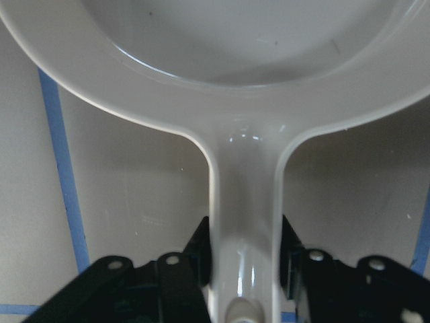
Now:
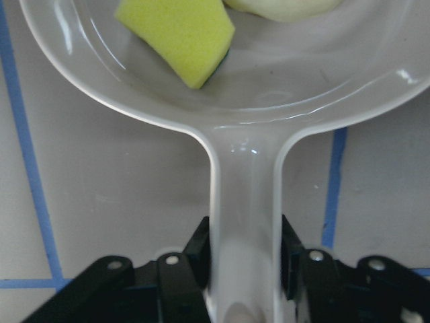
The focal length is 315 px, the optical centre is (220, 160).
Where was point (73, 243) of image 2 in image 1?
hidden
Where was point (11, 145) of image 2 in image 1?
[45, 153]
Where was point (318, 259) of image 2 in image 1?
on the gripper
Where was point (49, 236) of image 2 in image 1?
[83, 260]
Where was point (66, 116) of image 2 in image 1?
[112, 122]
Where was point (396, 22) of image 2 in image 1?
out of view
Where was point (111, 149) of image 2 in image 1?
[164, 162]
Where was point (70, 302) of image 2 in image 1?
on the gripper
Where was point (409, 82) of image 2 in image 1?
out of view
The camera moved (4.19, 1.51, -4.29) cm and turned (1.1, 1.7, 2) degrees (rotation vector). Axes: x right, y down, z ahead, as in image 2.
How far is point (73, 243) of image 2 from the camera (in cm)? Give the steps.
In image 1: hidden, so can't triangulate
Depth by eye ≈ 26.4 cm
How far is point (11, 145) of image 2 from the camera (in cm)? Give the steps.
In image 1: (45, 153)
Lens distortion: small
With the camera's turn undone = (45, 153) rotated by (-1.1, -1.7, -2) degrees = (33, 165)
Shift in x = 33 - 11 = 22 px
Pixels from centre = 33 - 220 = -187 px
Depth = (focal length × move right - pixels from centre × move ahead) / shift = (315 × 4.19 - (-187) × (-4.29)) / 22 = (1319.85 - 802.23) / 22 = 517.62 / 22 = 23.5 cm
